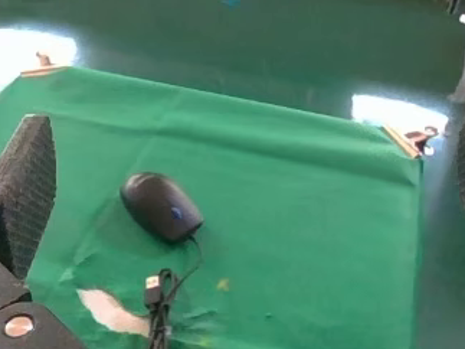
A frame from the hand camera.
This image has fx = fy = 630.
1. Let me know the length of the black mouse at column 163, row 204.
9.6 centimeters
